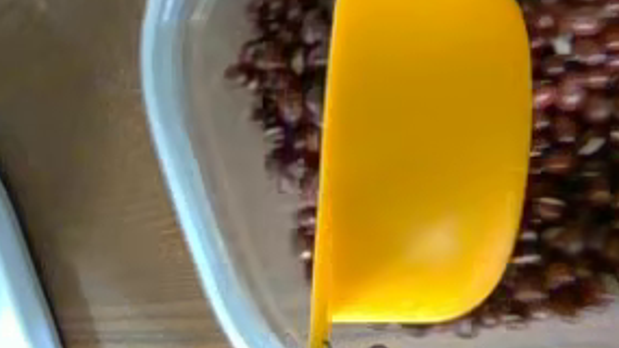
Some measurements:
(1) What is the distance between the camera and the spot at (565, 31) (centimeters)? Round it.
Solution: 14 centimeters.
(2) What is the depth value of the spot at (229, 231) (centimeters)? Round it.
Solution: 16 centimeters.
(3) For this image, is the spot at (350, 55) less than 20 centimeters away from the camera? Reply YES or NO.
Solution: YES.
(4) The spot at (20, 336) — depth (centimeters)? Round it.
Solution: 33 centimeters.
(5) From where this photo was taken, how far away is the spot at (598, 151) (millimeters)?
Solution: 140 millimeters.
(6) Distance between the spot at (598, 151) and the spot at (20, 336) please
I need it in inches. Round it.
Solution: 11 inches.
